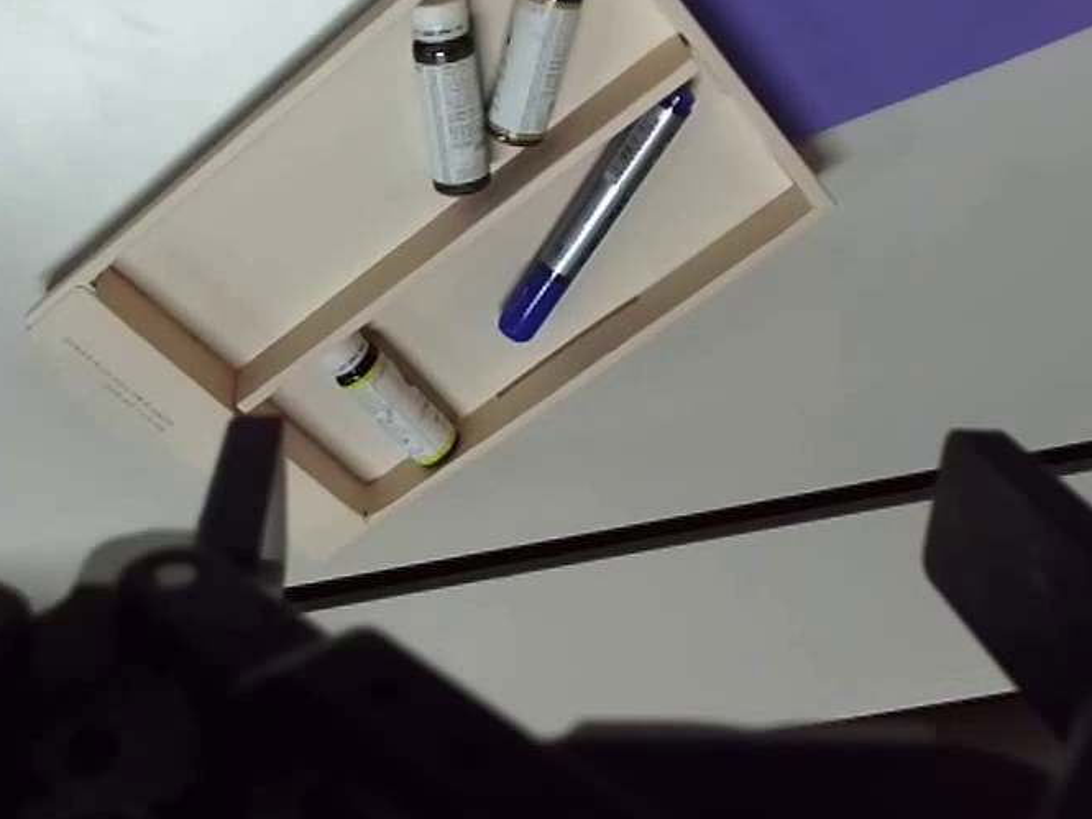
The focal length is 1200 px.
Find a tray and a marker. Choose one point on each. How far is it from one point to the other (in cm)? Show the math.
Tray: at (261, 245), depth ≈ 51.2 cm
Marker: at (596, 214), depth ≈ 48.8 cm
Gap across the image ≈ 13.9 cm
Depth gap = 51.2 − 48.8 = 2.4 cm
Distance = √(gap across the image² + depth gap²) = √(13.9² + 2.4²) = 14.1 cm
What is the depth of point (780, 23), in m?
0.470
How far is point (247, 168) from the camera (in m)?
0.494
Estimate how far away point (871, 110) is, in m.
0.490
